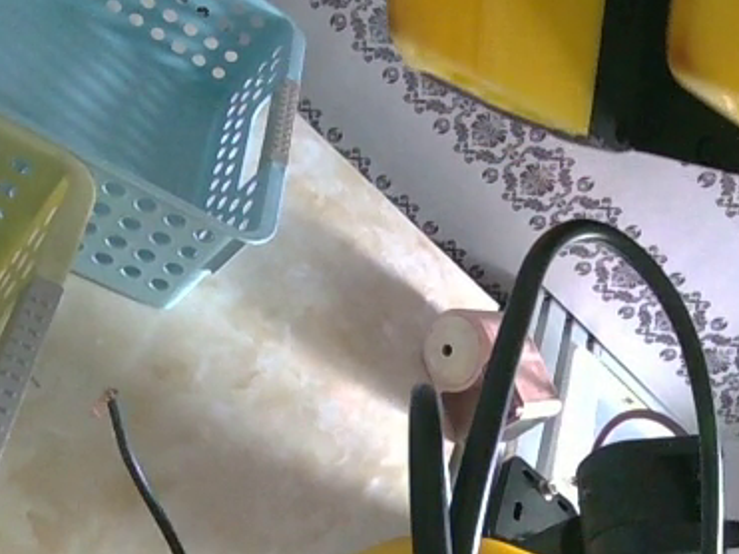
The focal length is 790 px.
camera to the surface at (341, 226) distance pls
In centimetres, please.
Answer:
~56.9 cm
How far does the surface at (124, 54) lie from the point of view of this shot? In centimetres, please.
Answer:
~51.7 cm
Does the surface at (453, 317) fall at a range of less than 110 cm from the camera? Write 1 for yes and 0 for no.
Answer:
1
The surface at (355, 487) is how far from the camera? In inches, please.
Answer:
~17.3 in
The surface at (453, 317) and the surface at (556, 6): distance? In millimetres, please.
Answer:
~379 mm
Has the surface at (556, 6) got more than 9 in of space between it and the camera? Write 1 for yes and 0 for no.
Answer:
0
